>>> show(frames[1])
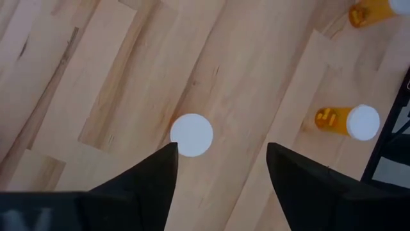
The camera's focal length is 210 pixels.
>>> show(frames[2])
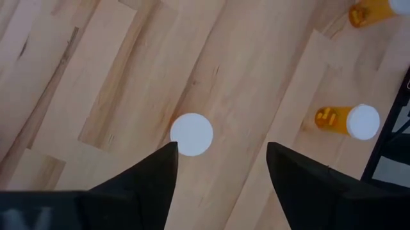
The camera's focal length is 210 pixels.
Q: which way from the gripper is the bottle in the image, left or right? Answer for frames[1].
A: right
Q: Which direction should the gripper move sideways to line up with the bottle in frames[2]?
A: right
